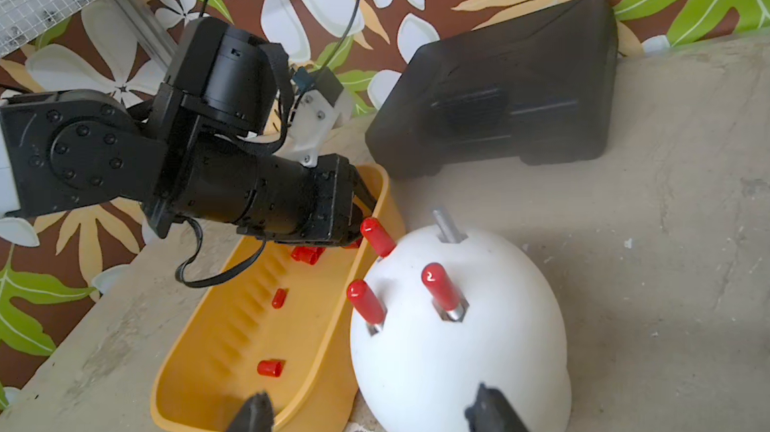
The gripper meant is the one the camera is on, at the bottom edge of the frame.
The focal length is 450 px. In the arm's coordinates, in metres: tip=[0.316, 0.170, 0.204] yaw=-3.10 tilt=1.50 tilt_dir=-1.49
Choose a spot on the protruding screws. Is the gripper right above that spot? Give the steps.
Protruding screws: at (445, 225)
Where the gripper would land: below the picture
Error right in the picture ≈ 0.007 m
Error up in the picture ≈ 0.130 m
Picture right, in the arm's axes = (cos(yaw), sin(yaw)) = (cos(-3.10), sin(-3.10)) = (-0.999, -0.042)
Picture up, in the arm's axes = (-sin(yaw), cos(yaw)) = (0.042, -0.999)
Move = error right × picture right + error up × picture up = 0.007 × (-0.999, -0.042) + 0.130 × (0.042, -0.999) = (-0.002, -0.130) m
Target = tip + move = (0.316, 0.170) + (-0.002, -0.130) = (0.314, 0.040) m
Distance to move = √((-0.002)² + (-0.130)²) = 0.130 m
Lined up (within 0.02 m)? 0.130 ≥ 0.02, so no
